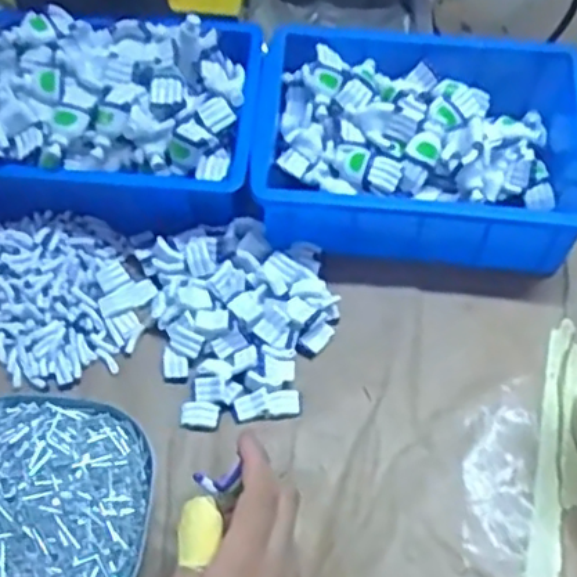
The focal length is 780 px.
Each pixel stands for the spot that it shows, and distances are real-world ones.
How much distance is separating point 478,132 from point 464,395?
0.635 feet

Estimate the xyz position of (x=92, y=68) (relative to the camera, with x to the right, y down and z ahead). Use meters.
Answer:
(-0.143, -0.160, 0.565)

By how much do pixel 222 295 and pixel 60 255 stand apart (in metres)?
0.128

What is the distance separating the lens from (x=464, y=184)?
592 millimetres

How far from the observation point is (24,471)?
1.573ft

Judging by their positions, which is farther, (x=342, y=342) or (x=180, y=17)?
(x=180, y=17)

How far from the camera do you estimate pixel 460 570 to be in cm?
47.2

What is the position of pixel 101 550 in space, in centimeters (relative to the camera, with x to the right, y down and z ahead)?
(-11.1, 15.5, 44.9)

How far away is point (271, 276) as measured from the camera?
0.569 meters

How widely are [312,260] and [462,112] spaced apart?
16.9 cm

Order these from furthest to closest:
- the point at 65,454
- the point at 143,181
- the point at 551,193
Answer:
the point at 551,193
the point at 143,181
the point at 65,454

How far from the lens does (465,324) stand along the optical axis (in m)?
0.566

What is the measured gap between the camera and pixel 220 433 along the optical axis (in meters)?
0.520

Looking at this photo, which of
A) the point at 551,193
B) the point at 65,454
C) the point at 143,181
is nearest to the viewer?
the point at 65,454

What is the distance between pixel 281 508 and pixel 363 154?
0.936ft

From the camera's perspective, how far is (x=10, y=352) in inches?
21.54

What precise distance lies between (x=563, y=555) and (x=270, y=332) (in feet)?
0.770

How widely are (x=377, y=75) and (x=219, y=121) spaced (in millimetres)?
141

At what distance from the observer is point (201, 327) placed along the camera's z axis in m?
0.542

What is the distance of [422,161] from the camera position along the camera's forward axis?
59.9 centimetres

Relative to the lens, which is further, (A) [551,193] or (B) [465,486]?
(A) [551,193]

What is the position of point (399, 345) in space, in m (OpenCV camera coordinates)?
(0.077, 0.040, 0.548)

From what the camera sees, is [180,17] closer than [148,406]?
No
